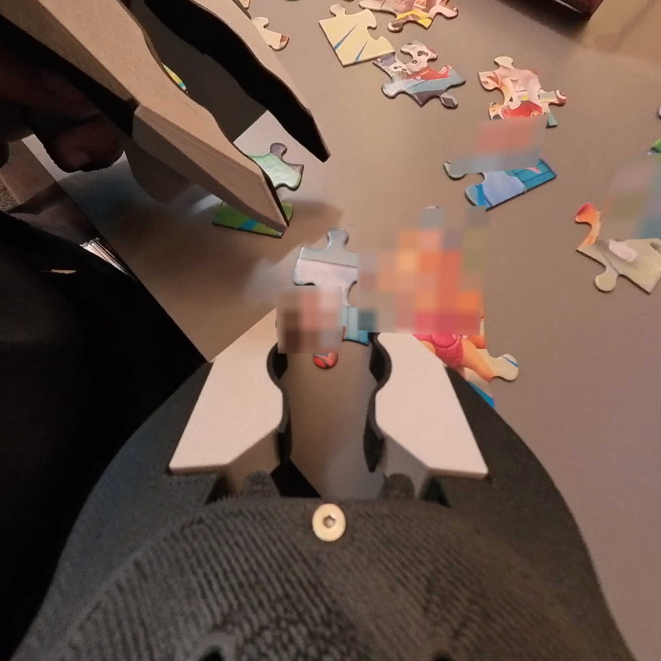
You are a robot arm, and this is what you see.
Would point (585, 310) be more than 100 millimetres from the camera in this shot? Return a boolean. True
If you measured straight from point (157, 312) to point (658, 329) with a ruler, what would you get? 283 millimetres
the depth at point (391, 399)? 80 millimetres
